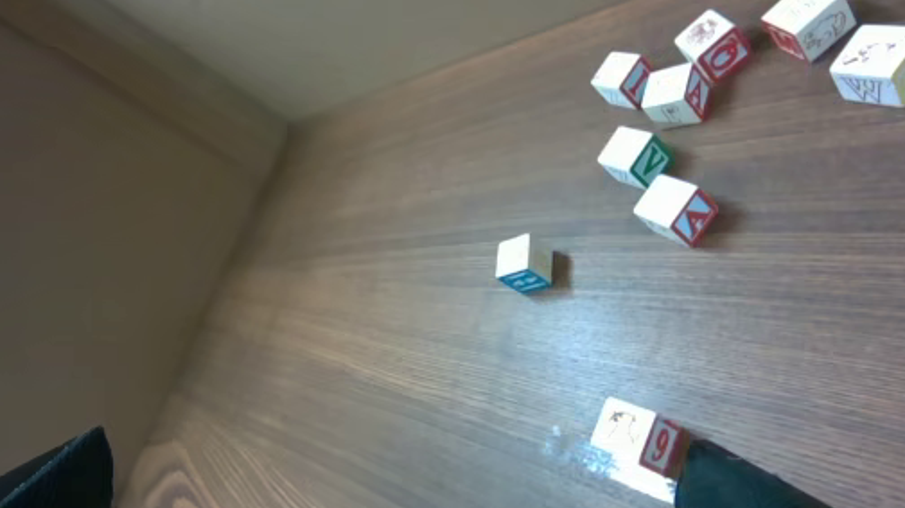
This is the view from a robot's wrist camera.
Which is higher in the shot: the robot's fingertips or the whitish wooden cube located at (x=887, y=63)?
the whitish wooden cube located at (x=887, y=63)
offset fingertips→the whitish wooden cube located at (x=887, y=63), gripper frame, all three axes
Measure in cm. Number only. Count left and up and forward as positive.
(-24.7, 3.8, 23.5)
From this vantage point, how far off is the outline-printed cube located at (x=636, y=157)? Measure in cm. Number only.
38.7
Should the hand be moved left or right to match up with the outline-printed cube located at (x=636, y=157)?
right
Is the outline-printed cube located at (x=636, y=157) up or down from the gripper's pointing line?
down
